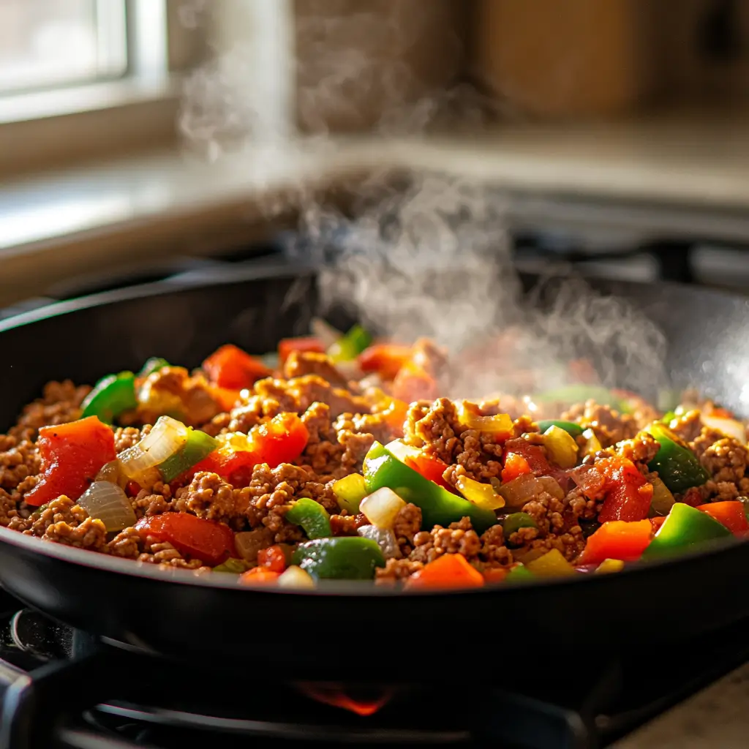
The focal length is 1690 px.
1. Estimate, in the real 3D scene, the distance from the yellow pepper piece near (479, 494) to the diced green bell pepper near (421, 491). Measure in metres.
About 0.021 metres.
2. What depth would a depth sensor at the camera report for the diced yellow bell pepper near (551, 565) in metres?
Roughly 0.542 metres.
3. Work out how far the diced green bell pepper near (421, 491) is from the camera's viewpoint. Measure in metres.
It's roughly 0.556 metres from the lens.
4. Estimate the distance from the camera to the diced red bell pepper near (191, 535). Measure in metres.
Approximately 0.555 metres.
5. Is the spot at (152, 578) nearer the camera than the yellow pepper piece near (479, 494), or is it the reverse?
Closer: the spot at (152, 578)
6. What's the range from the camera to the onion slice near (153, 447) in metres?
About 0.597 metres from the camera.
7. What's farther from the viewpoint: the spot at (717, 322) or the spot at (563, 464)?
Farther: the spot at (717, 322)
